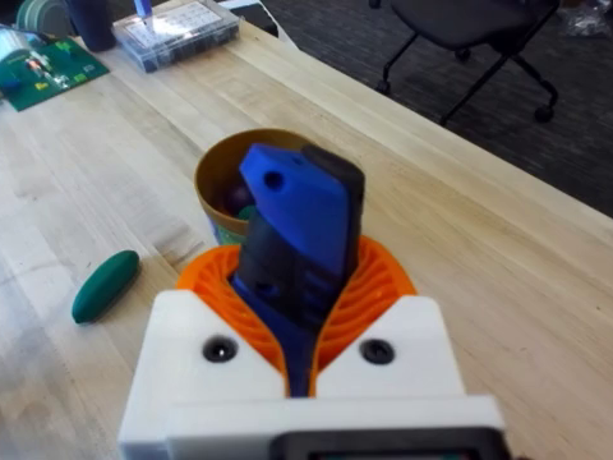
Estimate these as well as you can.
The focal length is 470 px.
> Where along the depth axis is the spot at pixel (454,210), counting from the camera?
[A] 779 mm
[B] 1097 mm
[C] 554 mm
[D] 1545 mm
C
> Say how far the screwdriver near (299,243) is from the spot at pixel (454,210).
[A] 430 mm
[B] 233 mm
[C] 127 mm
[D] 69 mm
A
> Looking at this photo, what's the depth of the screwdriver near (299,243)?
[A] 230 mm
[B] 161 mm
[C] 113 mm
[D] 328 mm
B
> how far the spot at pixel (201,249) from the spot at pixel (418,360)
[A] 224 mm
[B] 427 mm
B
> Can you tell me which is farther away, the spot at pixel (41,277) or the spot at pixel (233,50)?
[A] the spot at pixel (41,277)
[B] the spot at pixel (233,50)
B
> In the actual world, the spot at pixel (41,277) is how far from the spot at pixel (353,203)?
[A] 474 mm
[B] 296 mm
A
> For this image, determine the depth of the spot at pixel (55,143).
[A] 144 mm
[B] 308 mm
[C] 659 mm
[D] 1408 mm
C
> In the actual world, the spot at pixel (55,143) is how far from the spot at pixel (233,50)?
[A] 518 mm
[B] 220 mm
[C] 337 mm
C
